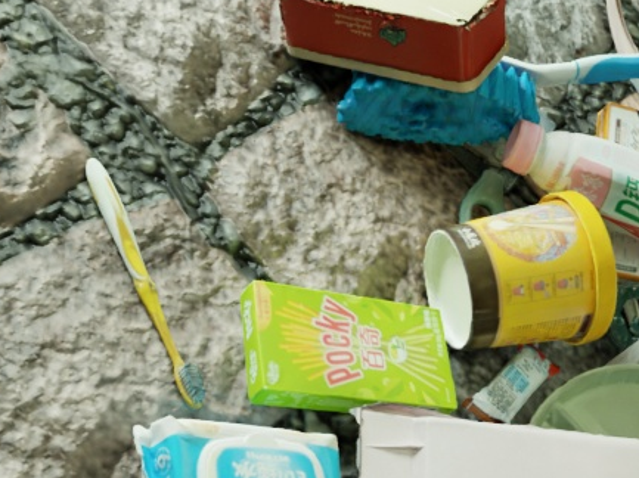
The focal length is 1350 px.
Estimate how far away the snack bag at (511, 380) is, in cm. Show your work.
Edges: (475, 419), (545, 353)
True span across the line of sight ≈ 7.4 cm
Span in pixels = √((545 - 475)² + (419 - 353)²) = 96 px
Distance = focal length × true span / span in pixels = 1350 × 7.4 / 96 = 104.1 cm
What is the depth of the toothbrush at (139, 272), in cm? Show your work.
Edges: (92, 159), (200, 408)
True span across the line of sight ≈ 18.2 cm
Span in pixels = √((200 - 92)² + (408 - 159)²) = 271 px
Distance = focal length × true span / span in pixels = 1350 × 18.2 / 271 = 90.7 cm
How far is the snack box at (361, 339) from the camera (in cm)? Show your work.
Edges: (242, 344), (450, 363)
True span across the line of sight ≈ 15.0 cm
Span in pixels = √((450 - 242)² + (363 - 344)²) = 209 px
Distance = focal length × true span / span in pixels = 1350 × 15.0 / 209 = 96.9 cm
